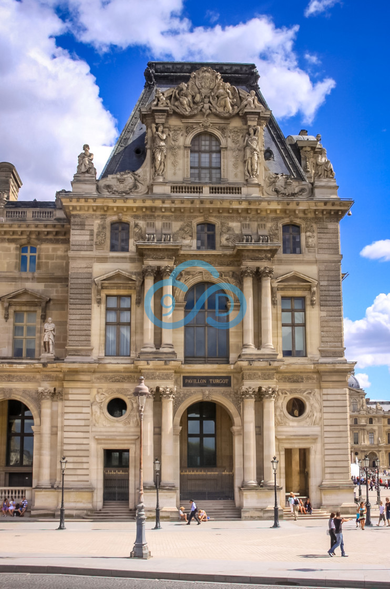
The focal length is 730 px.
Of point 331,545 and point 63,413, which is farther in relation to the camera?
point 63,413

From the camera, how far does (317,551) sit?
1081 inches

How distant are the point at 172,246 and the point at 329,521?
19.7 m

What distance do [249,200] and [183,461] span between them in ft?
52.1

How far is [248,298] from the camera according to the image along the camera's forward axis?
137 ft

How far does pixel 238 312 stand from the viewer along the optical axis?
42406 mm

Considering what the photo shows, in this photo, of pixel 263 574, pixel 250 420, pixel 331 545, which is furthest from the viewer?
pixel 250 420

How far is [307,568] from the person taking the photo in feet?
76.6

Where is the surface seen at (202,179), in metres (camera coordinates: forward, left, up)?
(44.41, -0.43, 6.97)

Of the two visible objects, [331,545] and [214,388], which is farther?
[214,388]

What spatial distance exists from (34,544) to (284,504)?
16.2 metres

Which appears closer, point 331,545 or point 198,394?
point 331,545

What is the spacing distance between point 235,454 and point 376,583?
20.4 meters

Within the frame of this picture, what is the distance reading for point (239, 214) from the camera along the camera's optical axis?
43344mm

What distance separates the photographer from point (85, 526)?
122 feet

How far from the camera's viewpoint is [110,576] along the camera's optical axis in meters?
22.7

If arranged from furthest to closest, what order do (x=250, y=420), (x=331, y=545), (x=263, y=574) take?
1. (x=250, y=420)
2. (x=331, y=545)
3. (x=263, y=574)

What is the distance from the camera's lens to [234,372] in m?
41.7

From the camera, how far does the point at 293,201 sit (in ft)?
141

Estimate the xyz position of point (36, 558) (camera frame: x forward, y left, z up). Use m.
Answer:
(25.08, 5.45, -9.03)

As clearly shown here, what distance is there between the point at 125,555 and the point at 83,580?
15.4ft

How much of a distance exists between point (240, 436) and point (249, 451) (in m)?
1.35

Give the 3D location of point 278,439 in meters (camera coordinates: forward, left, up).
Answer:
(41.56, -4.76, -8.22)
